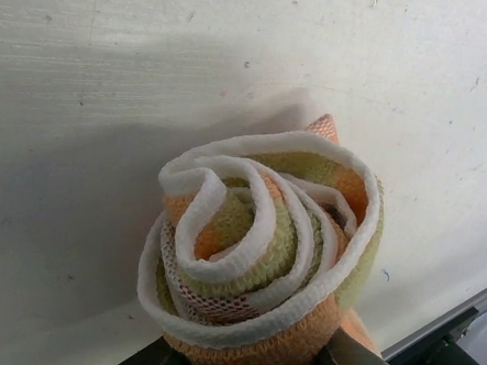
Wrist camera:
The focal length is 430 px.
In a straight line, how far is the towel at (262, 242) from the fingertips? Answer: About 65 mm.
